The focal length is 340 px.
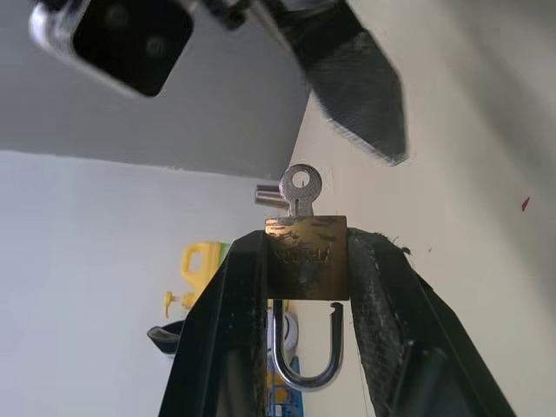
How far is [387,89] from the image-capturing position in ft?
0.356

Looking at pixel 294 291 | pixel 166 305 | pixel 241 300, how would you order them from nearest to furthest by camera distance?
pixel 241 300, pixel 294 291, pixel 166 305

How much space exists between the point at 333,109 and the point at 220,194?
2.542 ft

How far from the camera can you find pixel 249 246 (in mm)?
86

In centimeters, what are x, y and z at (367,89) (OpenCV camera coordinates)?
(2.9, -3.8, 10.9)

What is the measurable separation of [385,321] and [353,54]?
0.084 meters

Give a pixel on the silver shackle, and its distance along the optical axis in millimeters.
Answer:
[336,340], 104 millimeters

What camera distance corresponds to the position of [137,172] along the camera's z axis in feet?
2.818

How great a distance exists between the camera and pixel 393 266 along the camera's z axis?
0.073 meters

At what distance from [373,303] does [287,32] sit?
9.0 centimetres

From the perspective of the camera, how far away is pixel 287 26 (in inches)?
4.44

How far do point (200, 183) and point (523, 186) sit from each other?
0.777 meters

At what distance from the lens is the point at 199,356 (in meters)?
0.060

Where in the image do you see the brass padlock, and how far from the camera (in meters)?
(306, 257), 0.094 meters

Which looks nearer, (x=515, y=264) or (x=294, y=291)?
(x=294, y=291)

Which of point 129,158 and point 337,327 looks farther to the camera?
point 129,158

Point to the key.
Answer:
(297, 194)

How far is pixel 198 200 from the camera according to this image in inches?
33.45

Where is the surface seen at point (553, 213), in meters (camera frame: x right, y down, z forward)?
(0.119, 0.001, 0.146)

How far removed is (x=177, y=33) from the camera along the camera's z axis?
13.3cm
